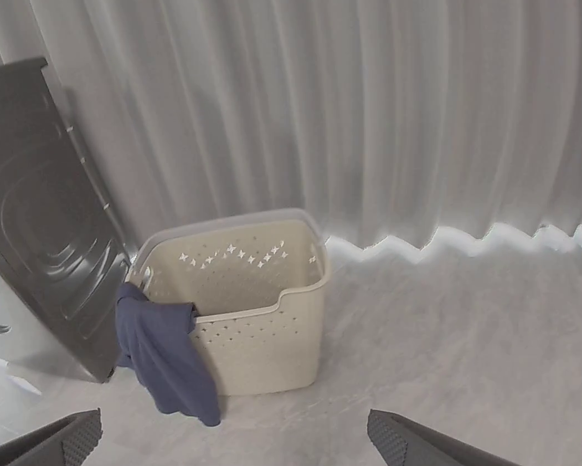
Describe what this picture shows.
A cream laundry basket with a cloth draped over its edge stands on a pale floor beside a dark grey appliance, with a long grey curtain behind and gripper fingers at the bottom corners.
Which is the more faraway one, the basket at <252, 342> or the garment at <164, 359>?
The basket.
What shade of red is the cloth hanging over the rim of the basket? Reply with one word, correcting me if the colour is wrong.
Blue
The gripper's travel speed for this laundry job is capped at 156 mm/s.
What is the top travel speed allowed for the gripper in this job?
156 mm/s
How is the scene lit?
The light is soft and muted, with a bright glow coming in under the curtain.
